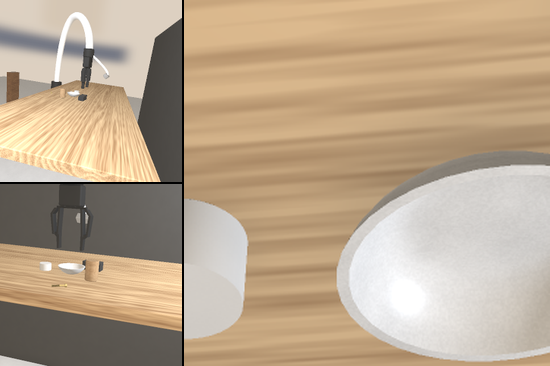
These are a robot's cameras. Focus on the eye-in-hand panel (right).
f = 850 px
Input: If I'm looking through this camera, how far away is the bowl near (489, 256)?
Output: 22.8 cm
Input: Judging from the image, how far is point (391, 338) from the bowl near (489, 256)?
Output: 3.4 cm
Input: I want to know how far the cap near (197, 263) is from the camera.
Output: 20.1 cm
